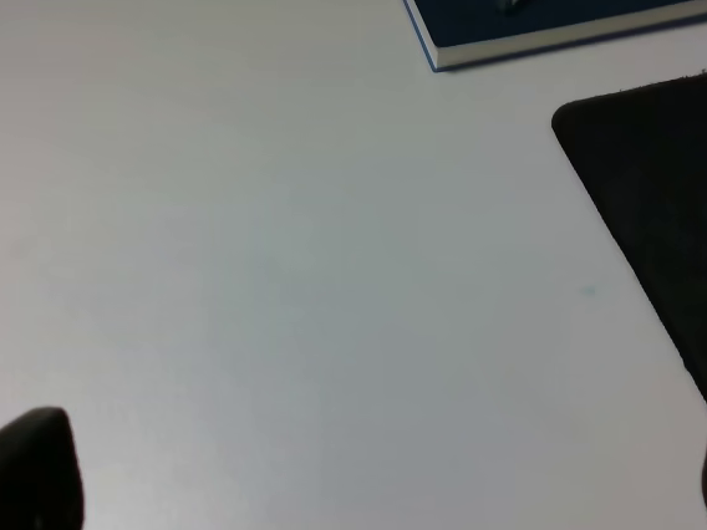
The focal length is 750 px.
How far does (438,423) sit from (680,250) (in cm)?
16.9

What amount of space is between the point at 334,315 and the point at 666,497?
183 mm

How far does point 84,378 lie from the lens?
392mm

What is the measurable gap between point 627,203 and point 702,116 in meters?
0.087

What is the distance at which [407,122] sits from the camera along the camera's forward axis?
48.0 centimetres

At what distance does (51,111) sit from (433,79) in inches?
9.78

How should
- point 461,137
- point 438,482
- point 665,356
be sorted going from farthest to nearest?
point 461,137 > point 665,356 > point 438,482

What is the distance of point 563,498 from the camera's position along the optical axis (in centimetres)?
35.4

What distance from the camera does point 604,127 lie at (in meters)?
0.468

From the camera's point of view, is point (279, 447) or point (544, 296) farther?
point (544, 296)

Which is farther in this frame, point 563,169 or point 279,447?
point 563,169

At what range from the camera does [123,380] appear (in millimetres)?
391

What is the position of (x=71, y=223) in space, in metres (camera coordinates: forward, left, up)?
(0.445, 0.164, 0.024)

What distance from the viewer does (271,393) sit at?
1.263 ft

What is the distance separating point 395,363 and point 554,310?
91 mm

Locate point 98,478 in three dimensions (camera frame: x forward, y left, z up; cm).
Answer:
(36.5, 12.1, -10.2)

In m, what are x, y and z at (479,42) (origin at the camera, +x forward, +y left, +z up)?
(0.493, -0.082, 0.144)

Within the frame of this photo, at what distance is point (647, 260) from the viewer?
1.370 feet

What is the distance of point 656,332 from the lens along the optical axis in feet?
1.307

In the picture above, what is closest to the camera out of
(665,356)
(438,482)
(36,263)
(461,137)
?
(438,482)

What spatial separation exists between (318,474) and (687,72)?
0.352 meters

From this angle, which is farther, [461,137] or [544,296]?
[461,137]

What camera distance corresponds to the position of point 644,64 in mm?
501
